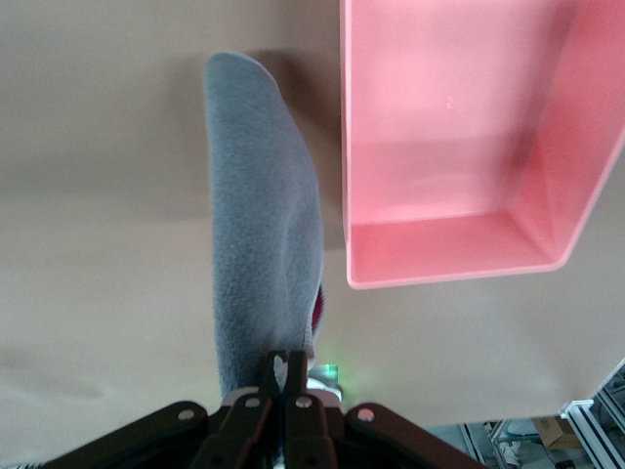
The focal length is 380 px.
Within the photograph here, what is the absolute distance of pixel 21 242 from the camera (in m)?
0.455

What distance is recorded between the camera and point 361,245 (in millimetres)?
448

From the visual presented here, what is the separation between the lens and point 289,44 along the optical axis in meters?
0.345

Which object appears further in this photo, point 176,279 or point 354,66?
point 176,279

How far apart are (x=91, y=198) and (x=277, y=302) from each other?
1.164ft

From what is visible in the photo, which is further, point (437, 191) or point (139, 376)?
point (139, 376)

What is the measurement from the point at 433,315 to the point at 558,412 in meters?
0.534

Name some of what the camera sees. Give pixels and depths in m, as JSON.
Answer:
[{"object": "bin", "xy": [459, 244], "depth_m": 0.442}, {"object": "cloth", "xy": [263, 254], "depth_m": 0.170}]

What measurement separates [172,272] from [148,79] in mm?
248

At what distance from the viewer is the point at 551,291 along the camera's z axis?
59.1 centimetres

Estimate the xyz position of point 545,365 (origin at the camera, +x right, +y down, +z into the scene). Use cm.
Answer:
(44.9, 25.3, 72.9)

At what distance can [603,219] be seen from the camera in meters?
0.507

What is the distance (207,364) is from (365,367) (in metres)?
0.279

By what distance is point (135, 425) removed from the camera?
10.5cm

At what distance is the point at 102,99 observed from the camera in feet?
1.184

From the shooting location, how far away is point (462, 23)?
34.4 cm

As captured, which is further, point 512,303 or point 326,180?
point 512,303

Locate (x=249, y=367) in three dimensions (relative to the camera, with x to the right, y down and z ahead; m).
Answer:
(-0.028, 0.056, 0.159)
